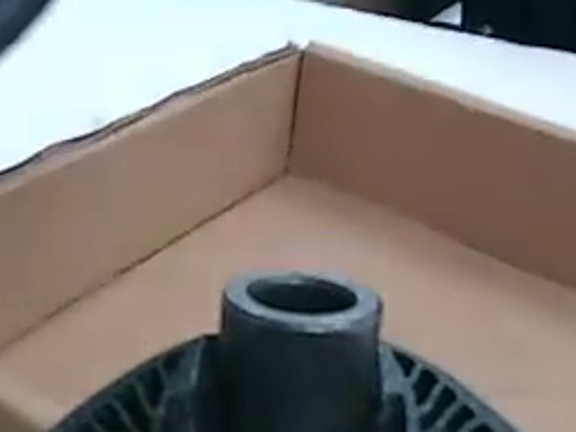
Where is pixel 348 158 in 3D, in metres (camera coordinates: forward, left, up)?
(0.309, -0.019, 0.018)

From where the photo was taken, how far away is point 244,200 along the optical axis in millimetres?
303

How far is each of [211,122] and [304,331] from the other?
6.82 inches

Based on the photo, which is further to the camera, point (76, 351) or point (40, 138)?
point (40, 138)

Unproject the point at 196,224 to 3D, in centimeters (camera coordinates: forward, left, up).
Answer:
(28.3, 2.6, -0.3)

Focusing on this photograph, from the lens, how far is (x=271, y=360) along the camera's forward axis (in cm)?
11.1

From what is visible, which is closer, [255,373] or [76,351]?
[255,373]

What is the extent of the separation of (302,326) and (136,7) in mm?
400

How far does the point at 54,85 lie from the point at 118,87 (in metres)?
0.025

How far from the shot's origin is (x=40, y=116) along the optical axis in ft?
1.229

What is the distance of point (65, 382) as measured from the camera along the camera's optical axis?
0.232m

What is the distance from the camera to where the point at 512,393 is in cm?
23.6

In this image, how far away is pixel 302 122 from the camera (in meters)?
0.316

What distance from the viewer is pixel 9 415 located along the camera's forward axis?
16.3cm

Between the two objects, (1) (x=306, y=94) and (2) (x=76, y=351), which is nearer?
(2) (x=76, y=351)

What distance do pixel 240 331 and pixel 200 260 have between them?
16.5cm

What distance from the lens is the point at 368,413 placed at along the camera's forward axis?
116mm

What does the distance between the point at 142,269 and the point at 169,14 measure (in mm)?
234

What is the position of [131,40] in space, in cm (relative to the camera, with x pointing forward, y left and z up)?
(44.6, 6.9, 7.7)

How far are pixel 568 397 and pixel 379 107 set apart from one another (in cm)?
10.6

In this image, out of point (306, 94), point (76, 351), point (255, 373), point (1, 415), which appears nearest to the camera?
point (255, 373)

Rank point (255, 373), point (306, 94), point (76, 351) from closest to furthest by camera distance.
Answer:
point (255, 373), point (76, 351), point (306, 94)

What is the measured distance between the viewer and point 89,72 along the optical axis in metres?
0.413
